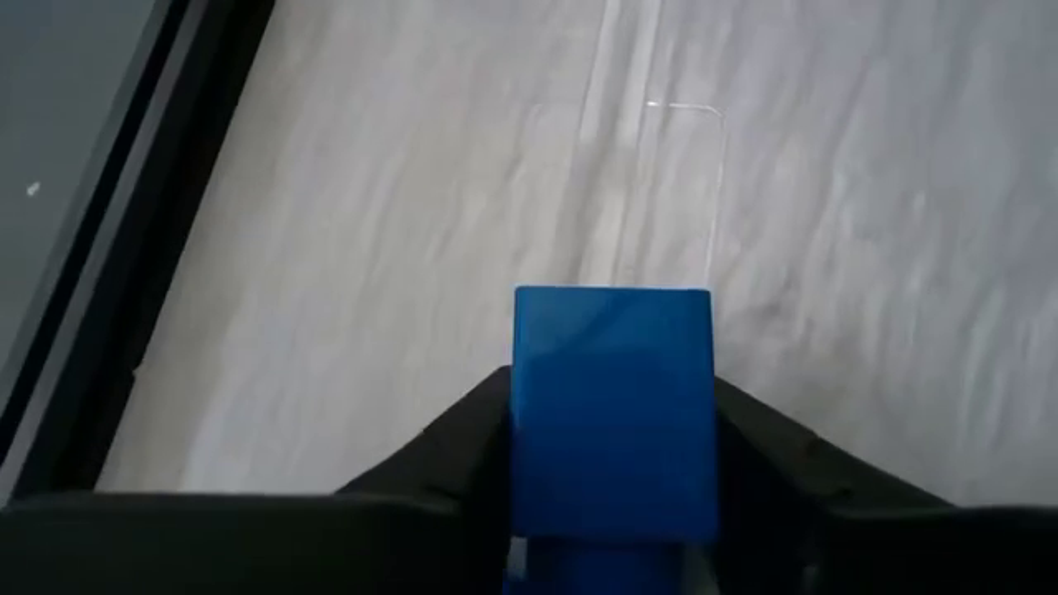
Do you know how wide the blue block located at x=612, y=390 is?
~3.1cm
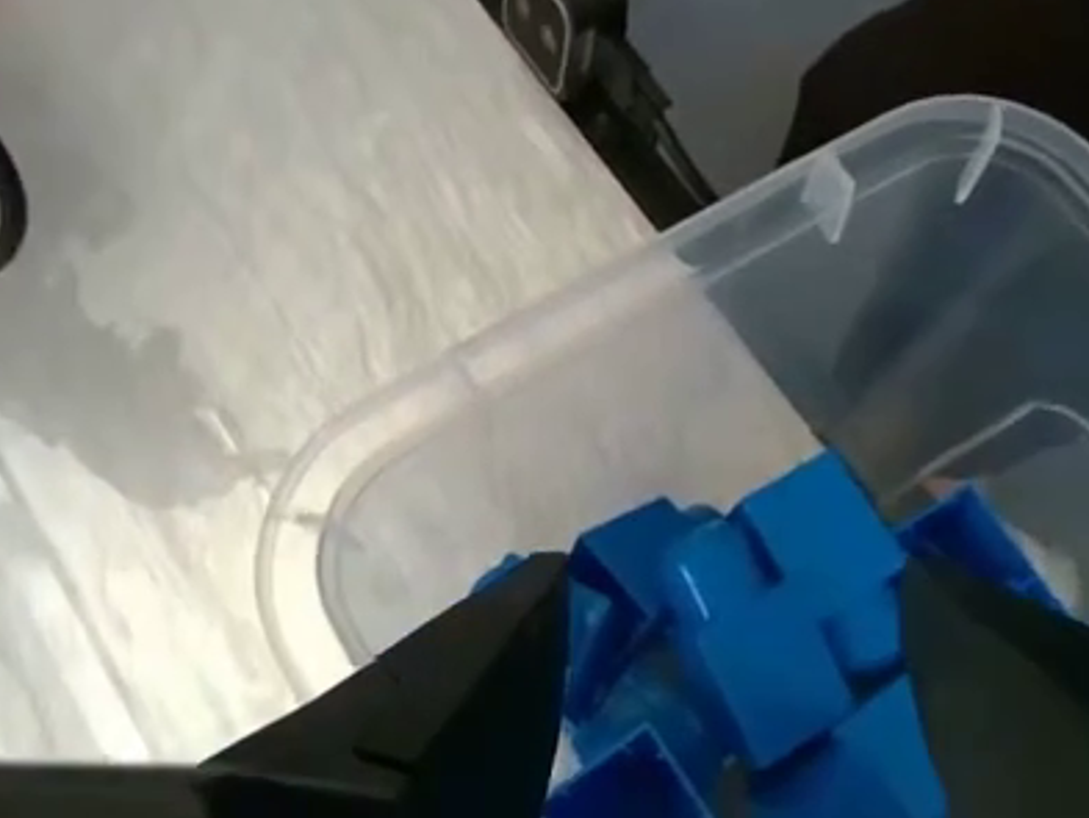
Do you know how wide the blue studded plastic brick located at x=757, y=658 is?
~3.4cm
